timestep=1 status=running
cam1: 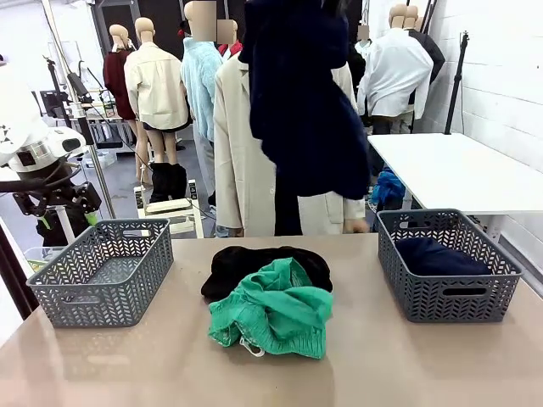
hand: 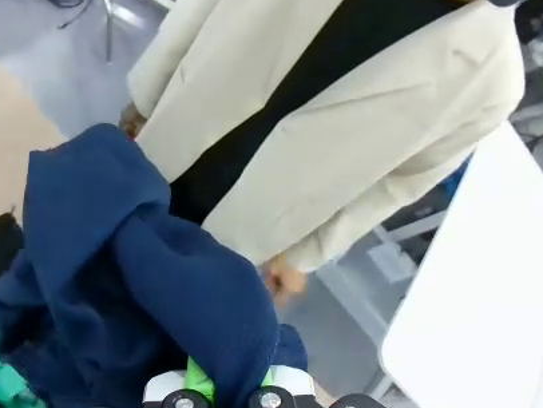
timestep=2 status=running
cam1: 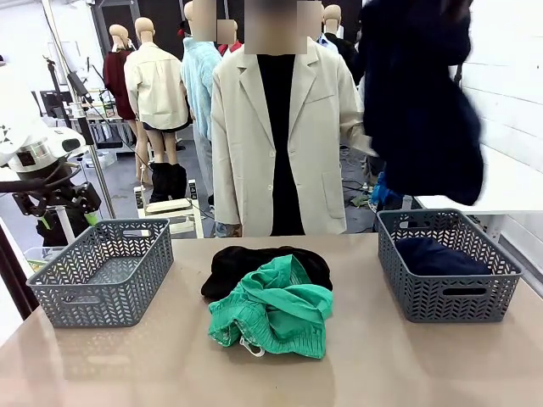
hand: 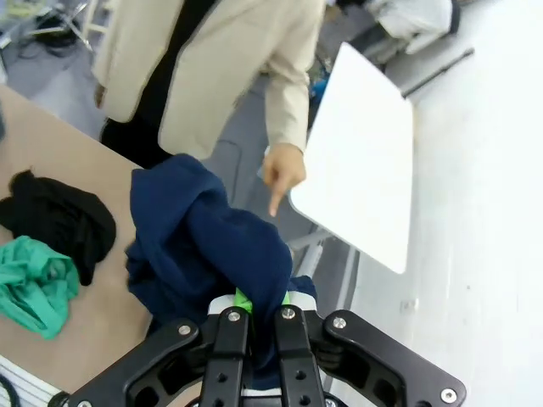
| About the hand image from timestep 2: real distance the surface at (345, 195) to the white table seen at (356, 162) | 0.188 m |
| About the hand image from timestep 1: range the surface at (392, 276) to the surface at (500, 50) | 1.703 m |
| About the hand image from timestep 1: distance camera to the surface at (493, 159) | 1.511 m |
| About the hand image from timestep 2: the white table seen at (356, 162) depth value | 1.210 m |
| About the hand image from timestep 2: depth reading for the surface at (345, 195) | 1.110 m |
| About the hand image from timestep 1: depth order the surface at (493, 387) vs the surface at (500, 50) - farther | the surface at (493, 387) |
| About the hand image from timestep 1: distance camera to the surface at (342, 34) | 0.626 m |
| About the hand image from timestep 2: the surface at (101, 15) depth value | 1.790 m |
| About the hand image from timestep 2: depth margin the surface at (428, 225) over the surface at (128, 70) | 1.052 m |
